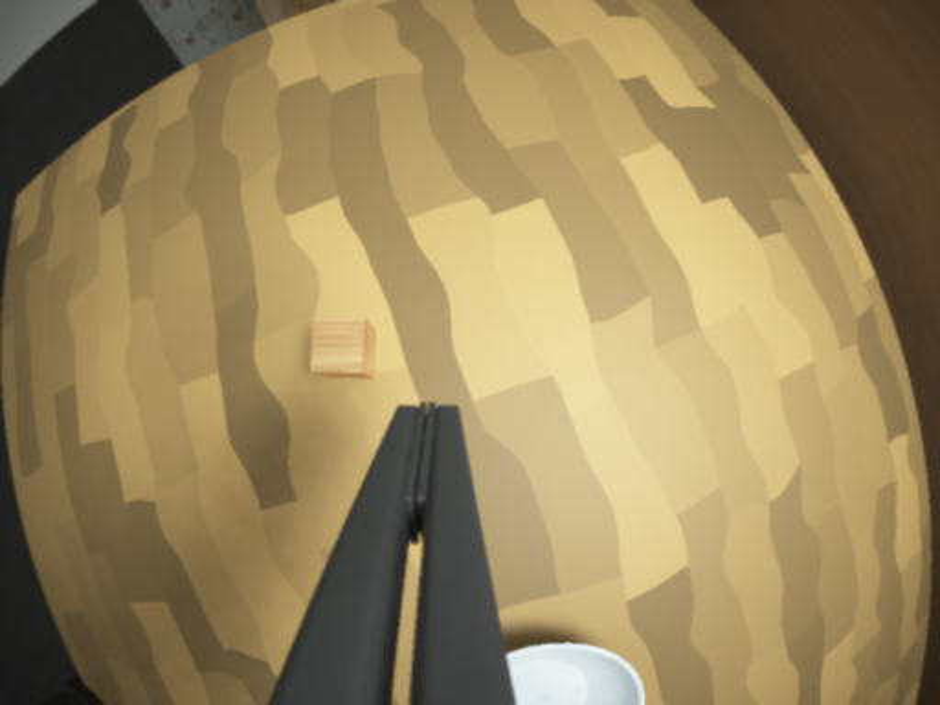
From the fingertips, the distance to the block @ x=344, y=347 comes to 12.7 cm.
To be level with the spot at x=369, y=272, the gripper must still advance 16.7 cm.
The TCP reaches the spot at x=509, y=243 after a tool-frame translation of 3.9 cm to the right, 1.8 cm up and 17.8 cm forward.
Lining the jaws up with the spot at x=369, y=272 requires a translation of 5.2 cm to the left and 0.2 cm up.
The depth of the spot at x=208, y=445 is 24.2 cm.
